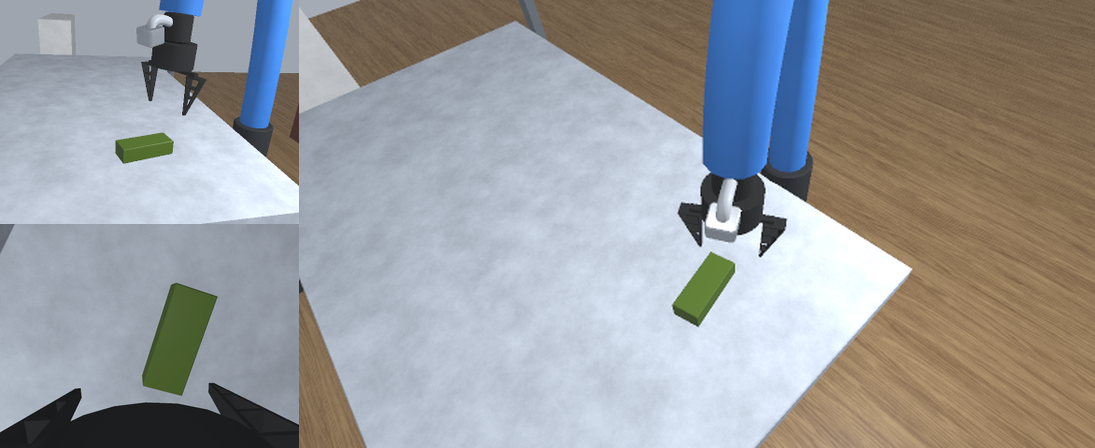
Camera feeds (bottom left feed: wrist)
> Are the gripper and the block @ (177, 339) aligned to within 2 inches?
yes
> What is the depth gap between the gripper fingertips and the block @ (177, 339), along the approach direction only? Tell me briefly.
The axial distance from the jaws to the block @ (177, 339) is 0.076 metres.
